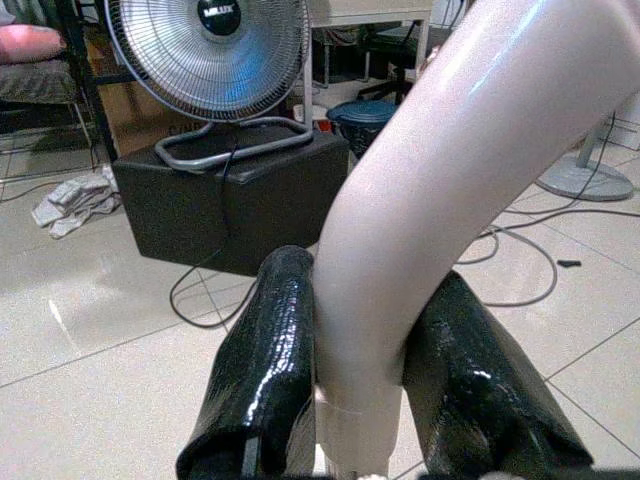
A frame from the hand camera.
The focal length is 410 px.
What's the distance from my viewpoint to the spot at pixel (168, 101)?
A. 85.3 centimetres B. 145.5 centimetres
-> A
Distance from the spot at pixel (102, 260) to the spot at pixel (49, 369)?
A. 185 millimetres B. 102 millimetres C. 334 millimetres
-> C
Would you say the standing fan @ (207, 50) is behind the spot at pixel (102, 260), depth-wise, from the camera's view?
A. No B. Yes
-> A
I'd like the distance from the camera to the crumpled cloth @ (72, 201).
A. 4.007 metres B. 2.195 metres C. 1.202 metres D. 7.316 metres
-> C
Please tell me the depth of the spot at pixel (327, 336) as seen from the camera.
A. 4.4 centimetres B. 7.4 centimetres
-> B
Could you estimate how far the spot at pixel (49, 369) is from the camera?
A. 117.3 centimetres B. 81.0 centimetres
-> B
